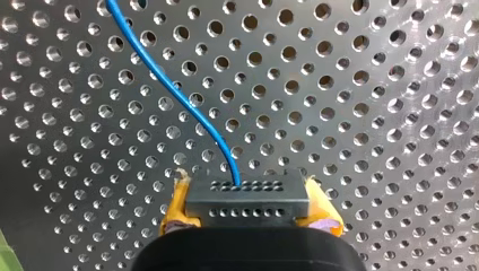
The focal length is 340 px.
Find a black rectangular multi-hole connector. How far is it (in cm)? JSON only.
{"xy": [264, 202], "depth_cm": 11.4}
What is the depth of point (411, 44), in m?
0.193
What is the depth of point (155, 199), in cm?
25.1
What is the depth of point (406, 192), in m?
0.235
